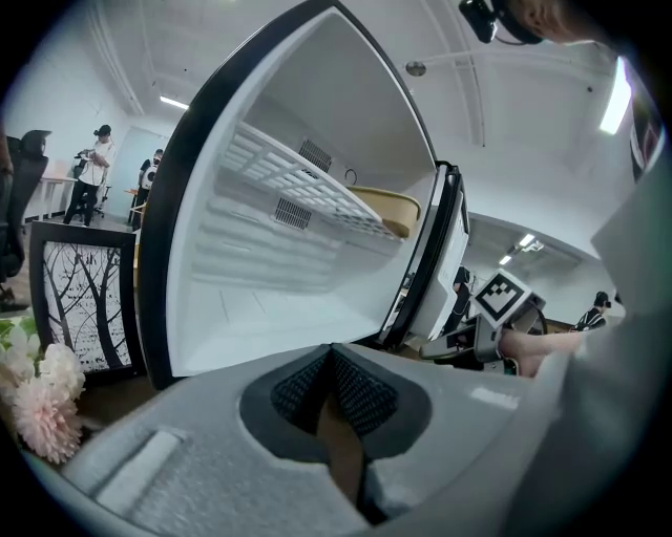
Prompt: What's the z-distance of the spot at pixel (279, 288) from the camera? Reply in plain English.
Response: Roughly 37.2 cm from the viewpoint.

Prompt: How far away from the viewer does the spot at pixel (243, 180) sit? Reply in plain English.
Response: Around 25.2 cm.

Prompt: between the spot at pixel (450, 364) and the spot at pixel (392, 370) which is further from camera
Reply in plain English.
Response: I think the spot at pixel (450, 364).

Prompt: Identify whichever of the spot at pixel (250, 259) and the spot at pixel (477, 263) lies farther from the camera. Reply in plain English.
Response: That's the spot at pixel (477, 263).

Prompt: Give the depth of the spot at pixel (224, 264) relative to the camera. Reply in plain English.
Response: About 27.6 cm from the camera.

